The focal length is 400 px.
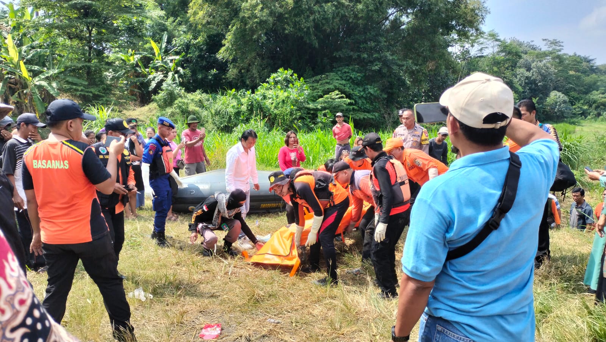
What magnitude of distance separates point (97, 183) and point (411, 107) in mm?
19584

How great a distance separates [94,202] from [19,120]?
8.64 feet

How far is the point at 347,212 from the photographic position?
18.7ft

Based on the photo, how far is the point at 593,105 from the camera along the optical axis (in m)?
41.3

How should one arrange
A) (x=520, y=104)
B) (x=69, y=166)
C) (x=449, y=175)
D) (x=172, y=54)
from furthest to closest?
(x=172, y=54), (x=520, y=104), (x=69, y=166), (x=449, y=175)

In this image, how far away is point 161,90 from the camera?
72.1ft

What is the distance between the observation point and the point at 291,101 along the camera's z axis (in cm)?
1563

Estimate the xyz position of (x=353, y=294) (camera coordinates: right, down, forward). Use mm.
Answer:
(535, 1318, 4215)

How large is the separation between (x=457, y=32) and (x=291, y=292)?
20623 mm

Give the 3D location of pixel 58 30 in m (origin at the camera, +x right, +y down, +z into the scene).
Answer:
(-12.09, -6.95, 19.52)

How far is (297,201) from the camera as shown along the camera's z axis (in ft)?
15.7

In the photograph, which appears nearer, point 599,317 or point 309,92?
point 599,317

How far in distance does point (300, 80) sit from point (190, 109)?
529 centimetres

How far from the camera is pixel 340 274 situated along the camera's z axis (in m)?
5.07

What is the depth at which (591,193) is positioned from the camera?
10047 millimetres

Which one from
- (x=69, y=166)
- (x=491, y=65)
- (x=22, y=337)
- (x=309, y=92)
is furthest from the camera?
(x=491, y=65)

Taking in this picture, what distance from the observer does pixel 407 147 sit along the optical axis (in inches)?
279

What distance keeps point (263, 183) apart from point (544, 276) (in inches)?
194

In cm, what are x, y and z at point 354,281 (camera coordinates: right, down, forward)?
(64, 137, 489)

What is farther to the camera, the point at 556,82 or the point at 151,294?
the point at 556,82

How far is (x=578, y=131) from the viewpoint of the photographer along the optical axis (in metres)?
27.6

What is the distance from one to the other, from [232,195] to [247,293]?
1554 millimetres

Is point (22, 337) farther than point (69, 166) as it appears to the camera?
No
